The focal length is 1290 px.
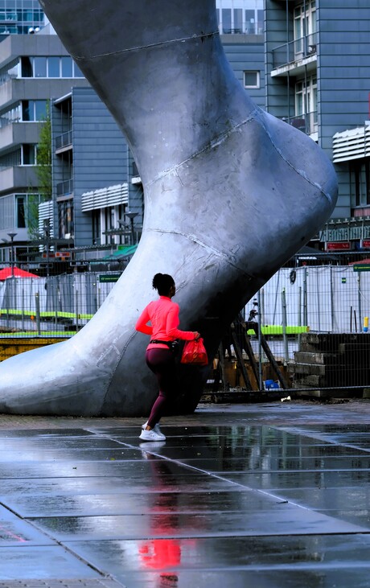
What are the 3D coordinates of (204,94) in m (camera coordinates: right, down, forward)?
(0.25, -2.49, 16.08)

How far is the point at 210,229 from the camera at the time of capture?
52.3ft

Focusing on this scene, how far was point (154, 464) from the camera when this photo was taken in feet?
38.0

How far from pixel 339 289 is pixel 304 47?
24138 millimetres

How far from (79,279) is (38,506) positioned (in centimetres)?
1636

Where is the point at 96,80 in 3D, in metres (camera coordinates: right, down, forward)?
(-1.12, -2.68, 16.23)

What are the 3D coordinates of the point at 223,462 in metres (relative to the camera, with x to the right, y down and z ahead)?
(0.35, 1.52, 11.68)

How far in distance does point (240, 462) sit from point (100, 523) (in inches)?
133

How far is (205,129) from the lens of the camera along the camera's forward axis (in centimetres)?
1614

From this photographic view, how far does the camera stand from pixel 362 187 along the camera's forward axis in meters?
49.5

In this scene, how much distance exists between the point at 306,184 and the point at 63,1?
3.82 m

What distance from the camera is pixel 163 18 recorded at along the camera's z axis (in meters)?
15.7

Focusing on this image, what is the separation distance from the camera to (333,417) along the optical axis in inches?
651

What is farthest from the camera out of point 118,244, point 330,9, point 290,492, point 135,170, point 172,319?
point 135,170

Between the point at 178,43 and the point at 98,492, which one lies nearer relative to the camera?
the point at 98,492

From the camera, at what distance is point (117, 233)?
60.5 meters

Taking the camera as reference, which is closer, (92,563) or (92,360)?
(92,563)

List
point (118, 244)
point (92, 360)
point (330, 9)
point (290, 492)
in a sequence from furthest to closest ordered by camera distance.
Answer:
point (118, 244) → point (330, 9) → point (92, 360) → point (290, 492)

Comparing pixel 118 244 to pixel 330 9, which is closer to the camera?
pixel 330 9

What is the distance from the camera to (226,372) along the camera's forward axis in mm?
21500

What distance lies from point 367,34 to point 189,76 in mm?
35057

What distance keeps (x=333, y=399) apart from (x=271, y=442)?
6467mm

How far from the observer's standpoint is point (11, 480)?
10469 millimetres
